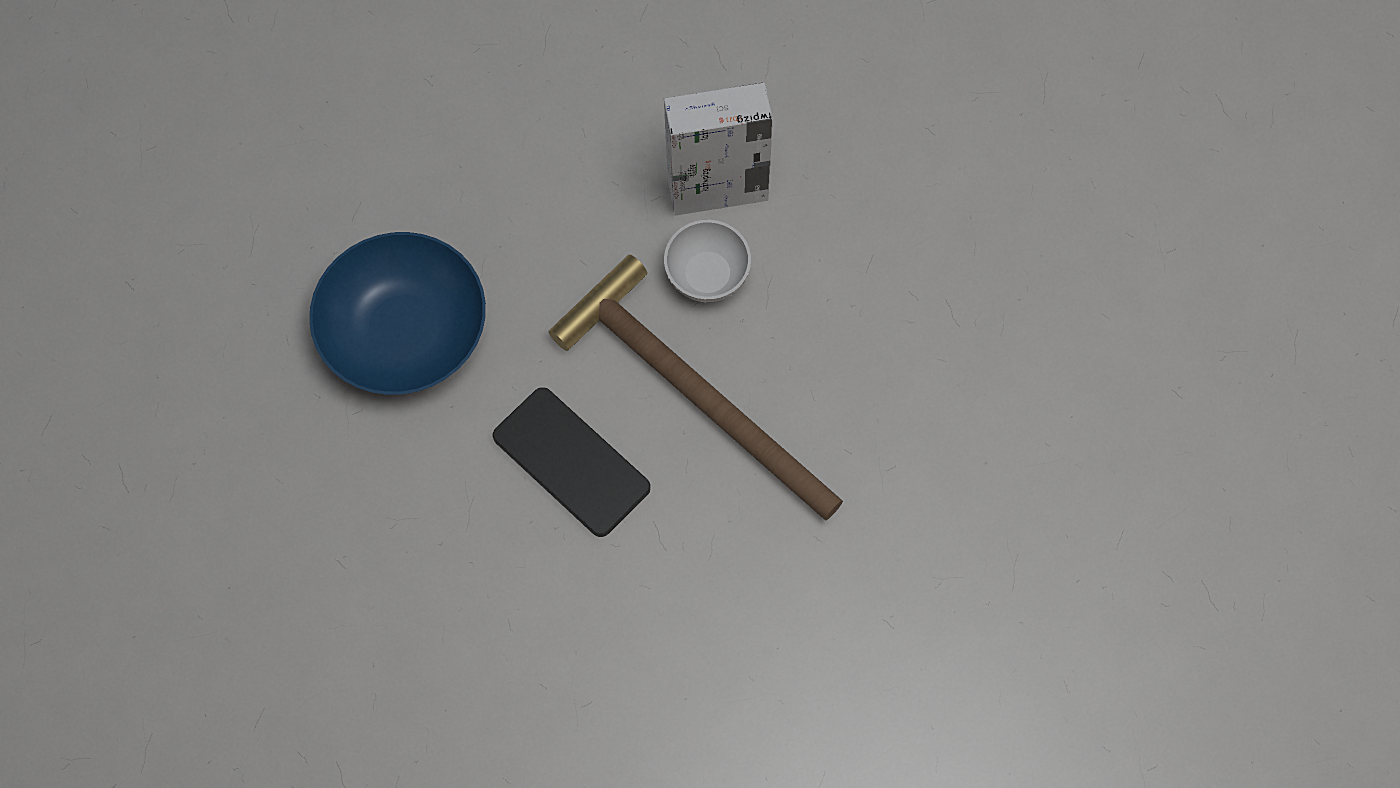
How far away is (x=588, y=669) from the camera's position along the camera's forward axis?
1.856m

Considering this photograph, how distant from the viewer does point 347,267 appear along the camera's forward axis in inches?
77.42

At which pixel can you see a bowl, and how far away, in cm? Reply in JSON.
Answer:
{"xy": [707, 260], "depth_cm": 199.4}

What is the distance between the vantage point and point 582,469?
191.5 cm

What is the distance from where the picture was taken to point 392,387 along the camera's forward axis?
6.335 ft

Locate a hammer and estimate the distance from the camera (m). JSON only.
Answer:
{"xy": [686, 380], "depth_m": 1.927}

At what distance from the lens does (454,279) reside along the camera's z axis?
1.972 m

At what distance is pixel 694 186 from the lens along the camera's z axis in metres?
1.962

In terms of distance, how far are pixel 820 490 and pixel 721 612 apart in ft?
0.477

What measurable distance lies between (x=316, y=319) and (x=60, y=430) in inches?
10.49

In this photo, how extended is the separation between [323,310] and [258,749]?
1.375ft

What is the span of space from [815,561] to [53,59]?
93.6 centimetres

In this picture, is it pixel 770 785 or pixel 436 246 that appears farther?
pixel 436 246

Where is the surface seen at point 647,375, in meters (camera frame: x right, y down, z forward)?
(-0.050, -0.018, 1.956)

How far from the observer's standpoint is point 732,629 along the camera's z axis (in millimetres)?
1868

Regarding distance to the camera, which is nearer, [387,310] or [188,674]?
[188,674]

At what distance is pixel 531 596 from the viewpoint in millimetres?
1881

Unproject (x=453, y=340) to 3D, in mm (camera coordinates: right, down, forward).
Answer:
(-238, -52, 1962)
